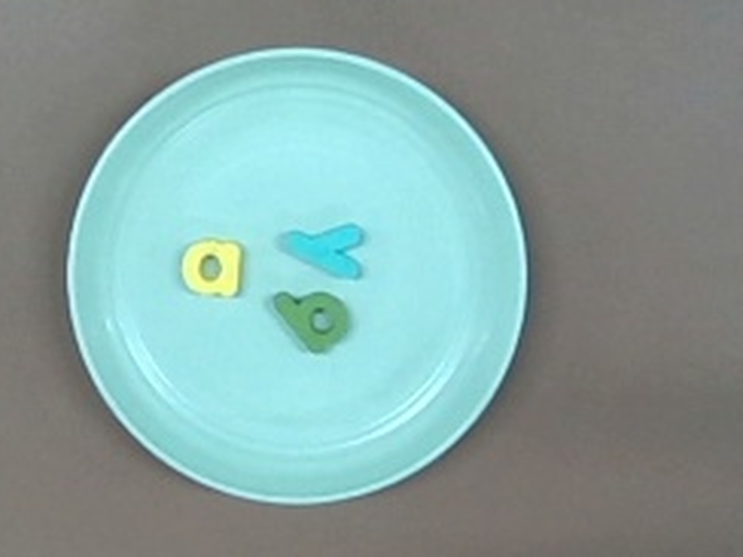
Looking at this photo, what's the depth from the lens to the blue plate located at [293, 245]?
20.6 inches
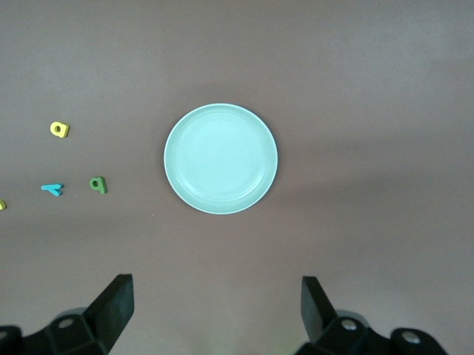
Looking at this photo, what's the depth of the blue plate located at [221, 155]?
20.5 inches
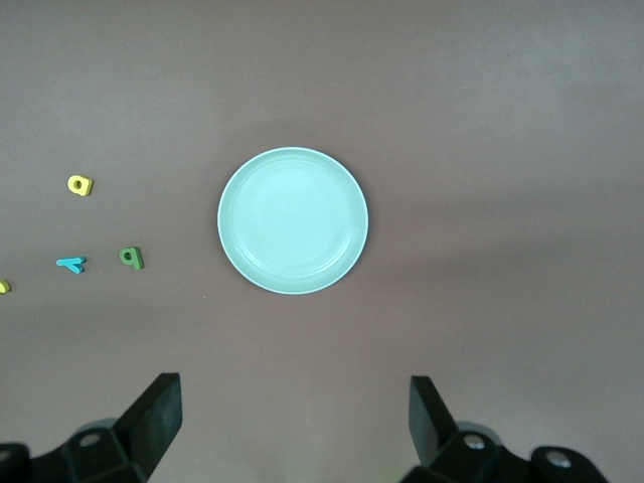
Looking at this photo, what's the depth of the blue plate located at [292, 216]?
21.0 inches
